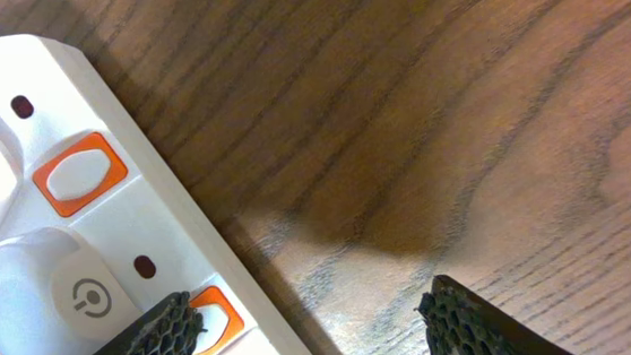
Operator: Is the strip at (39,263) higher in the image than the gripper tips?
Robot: Yes.
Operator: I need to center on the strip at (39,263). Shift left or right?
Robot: Left.
